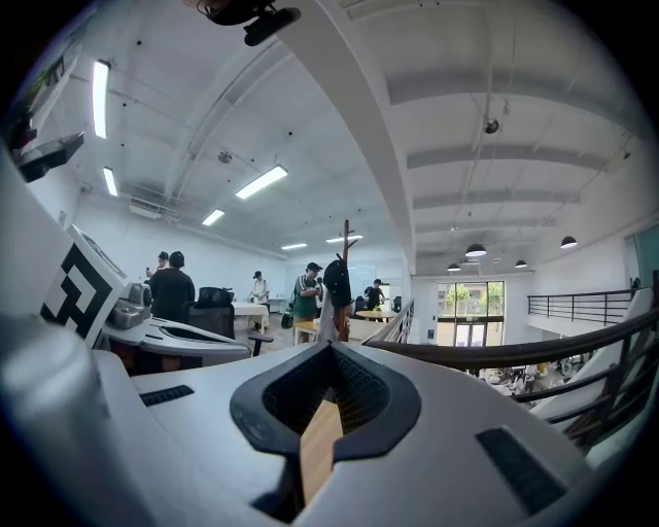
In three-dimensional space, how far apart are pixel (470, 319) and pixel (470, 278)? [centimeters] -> My estimate is 167.8 cm.
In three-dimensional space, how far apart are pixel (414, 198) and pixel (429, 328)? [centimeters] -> My estimate is 520.4 cm.
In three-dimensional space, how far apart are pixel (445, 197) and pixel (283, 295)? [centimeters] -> My estimate is 639.9 cm.
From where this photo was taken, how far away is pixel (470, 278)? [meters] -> I'd say 5.029 m.
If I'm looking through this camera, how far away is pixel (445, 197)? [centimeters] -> Depth: 337.3 cm.
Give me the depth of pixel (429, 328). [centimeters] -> It's about 552.9 cm away.
